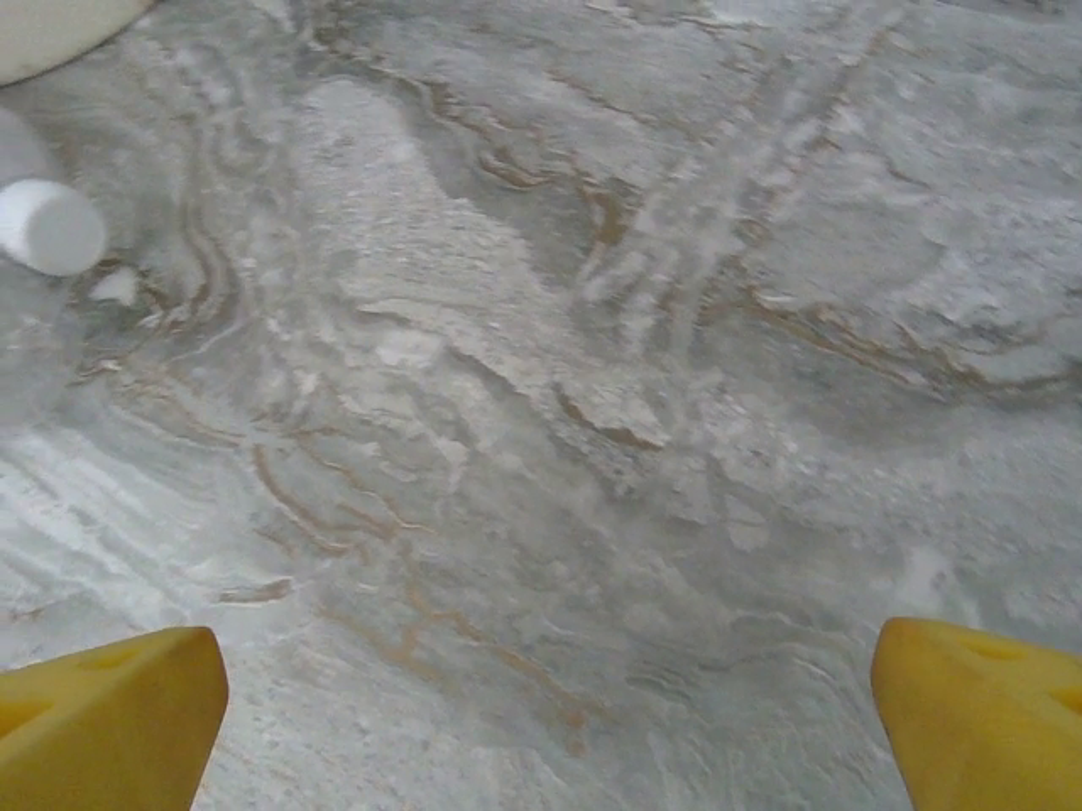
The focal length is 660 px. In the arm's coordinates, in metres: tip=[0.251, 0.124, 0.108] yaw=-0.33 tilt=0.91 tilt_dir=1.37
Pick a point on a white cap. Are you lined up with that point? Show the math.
White cap: pixel (54, 232)
Where the gripper would land if lowered vertically: (610, 690)
Error right in the picture ≈ -0.181 m
Error up in the picture ≈ 0.149 m
Picture right, in the arm's axes = (cos(yaw), sin(yaw)) = (cos(-0.33), sin(-0.33)) = (0.946, -0.324)
Picture up, in the arm's axes = (-sin(yaw), cos(yaw)) = (0.324, 0.946)
Move = error right · picture right + error up · picture up = -0.181 · (0.946, -0.324) + 0.149 · (0.324, 0.946) = (-0.123, 0.200) m
New position = tip + move = (0.251, 0.124) + (-0.123, 0.200) = (0.128, 0.324) m
Distance to move = √((-0.123)² + 0.200²) = 0.235 m
Lined up (within 0.02 m)? 0.235 ≥ 0.02, so no
